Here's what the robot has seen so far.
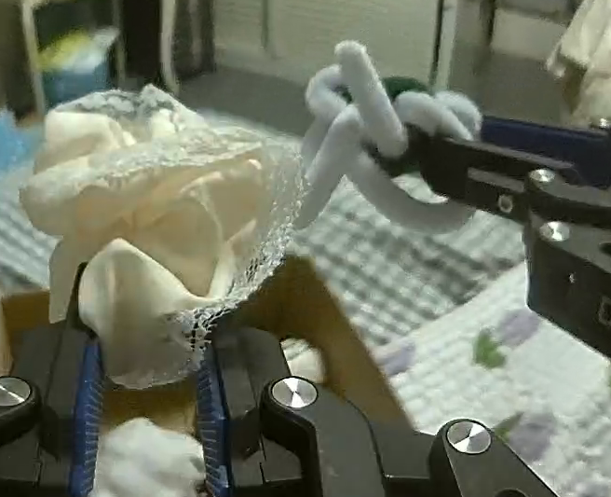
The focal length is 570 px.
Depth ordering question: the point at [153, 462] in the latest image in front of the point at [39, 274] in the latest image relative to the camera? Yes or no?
yes
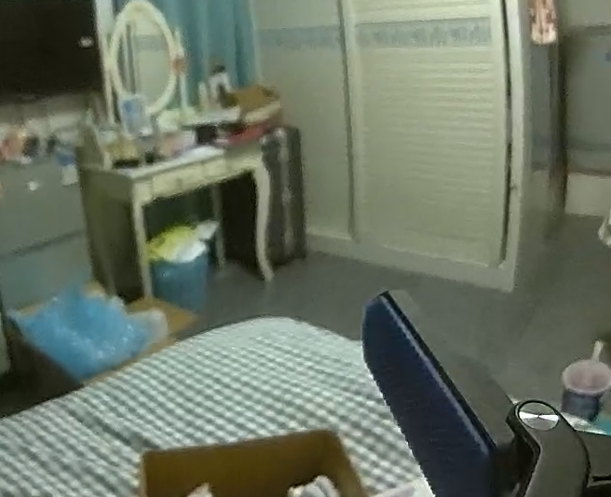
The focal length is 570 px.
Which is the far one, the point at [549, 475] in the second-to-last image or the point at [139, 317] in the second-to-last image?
point at [549, 475] in the second-to-last image
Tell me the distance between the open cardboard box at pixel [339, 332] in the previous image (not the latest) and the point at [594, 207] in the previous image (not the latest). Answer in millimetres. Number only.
273
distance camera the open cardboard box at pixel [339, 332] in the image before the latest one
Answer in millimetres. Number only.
378
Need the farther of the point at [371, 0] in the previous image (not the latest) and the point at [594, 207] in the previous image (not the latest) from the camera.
point at [371, 0] in the previous image (not the latest)
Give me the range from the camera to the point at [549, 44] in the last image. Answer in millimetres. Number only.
2636
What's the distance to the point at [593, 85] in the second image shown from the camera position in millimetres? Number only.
2968
